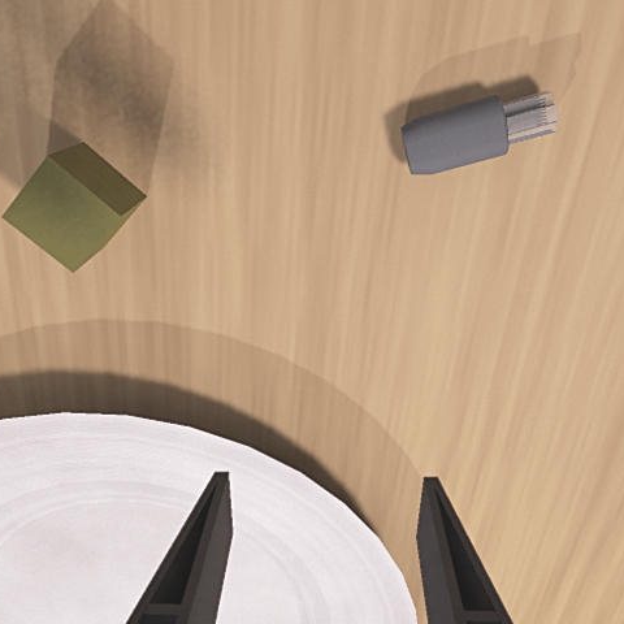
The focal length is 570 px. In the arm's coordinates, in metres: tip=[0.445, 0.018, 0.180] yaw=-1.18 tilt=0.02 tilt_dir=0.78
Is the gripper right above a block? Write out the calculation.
Block: at (73, 206)
Going straight down, the gripper lands at: (334, 290)
Gap right in the image ≈ -0.077 m
Gap up in the image ≈ 0.035 m
Image right, in the arm's axes = (cos(yaw), sin(yaw)) = (cos(-1.18), sin(-1.18)) = (0.381, -0.925)
Image up, in the arm's axes = (-sin(yaw), cos(yaw)) = (0.925, 0.381)
Move = gap right · image right + gap up · image up = -0.077 · (0.381, -0.925) + 0.035 · (0.925, 0.381) = (0.003, 0.085) m
New position = tip + move = (0.445, 0.018) + (0.003, 0.085) = (0.448, 0.103) m
Distance to move = √(0.003² + 0.085²) = 0.085 m
Lined up (within 0.02 m)? 0.085 ≥ 0.02, so no
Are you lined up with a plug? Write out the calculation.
Plug: at (476, 131)
Going straight down, the gripper lands at: (334, 290)
Gap right in the image ≈ 0.041 m
Gap up in the image ≈ 0.058 m
Image right, in the arm's axes = (cos(yaw), sin(yaw)) = (cos(-1.18), sin(-1.18)) = (0.381, -0.925)
Image up, in the arm's axes = (-sin(yaw), cos(yaw)) = (0.925, 0.381)
Move = gap right · image right + gap up · image up = 0.041 · (0.381, -0.925) + 0.058 · (0.925, 0.381) = (0.069, -0.016) m
New position = tip + move = (0.445, 0.018) + (0.069, -0.016) = (0.514, 0.002) m
Distance to move = √(0.069² + (-0.016)²) = 0.071 m
Lined up (within 0.02 m)? 0.071 ≥ 0.02, so no
